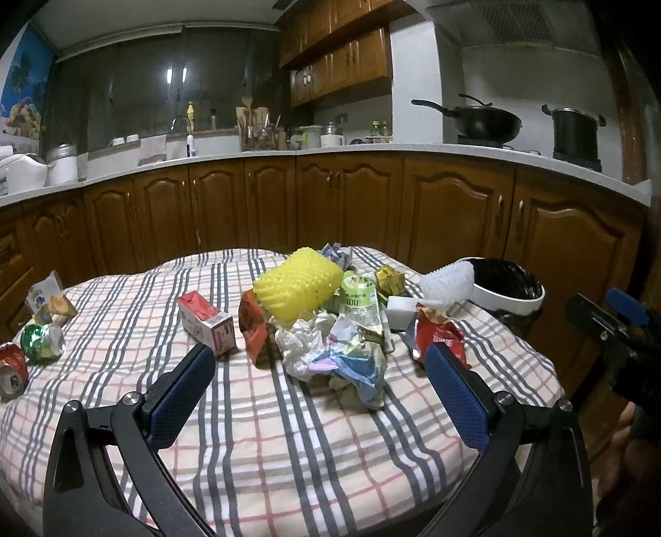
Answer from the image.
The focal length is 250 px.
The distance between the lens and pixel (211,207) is 1.441 m.
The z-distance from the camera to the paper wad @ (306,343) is 0.236 m.
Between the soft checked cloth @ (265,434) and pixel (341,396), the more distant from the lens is pixel (341,396).
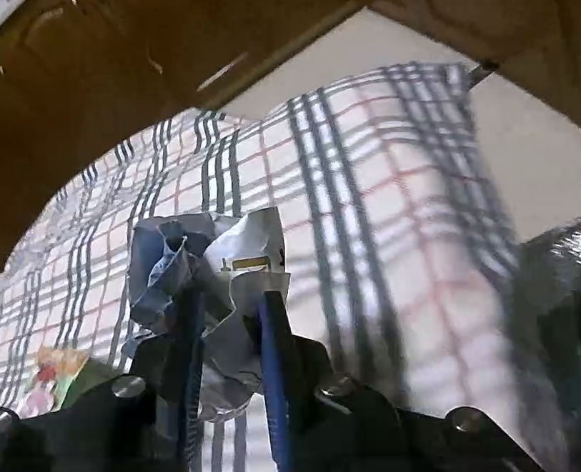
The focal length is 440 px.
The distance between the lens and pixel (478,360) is 0.149 m.
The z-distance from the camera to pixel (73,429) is 0.064 m.
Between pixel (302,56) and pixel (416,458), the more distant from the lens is pixel (302,56).
